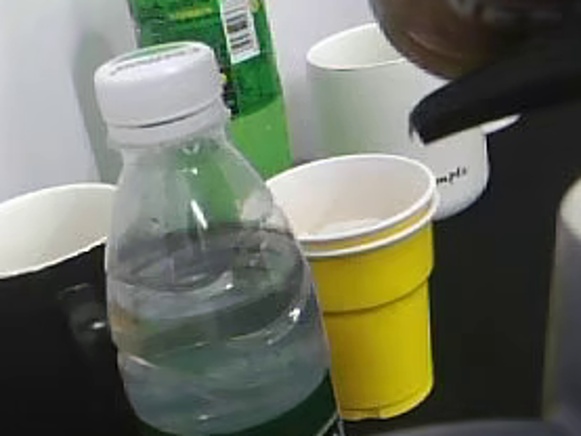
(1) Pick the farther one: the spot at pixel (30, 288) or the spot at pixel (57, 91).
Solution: The spot at pixel (57, 91)
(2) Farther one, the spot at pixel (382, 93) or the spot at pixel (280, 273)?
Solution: The spot at pixel (382, 93)
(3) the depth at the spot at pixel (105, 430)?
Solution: 37.1 centimeters
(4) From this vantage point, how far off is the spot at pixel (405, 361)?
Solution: 37.9 centimeters
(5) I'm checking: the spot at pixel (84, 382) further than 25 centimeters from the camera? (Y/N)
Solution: Y
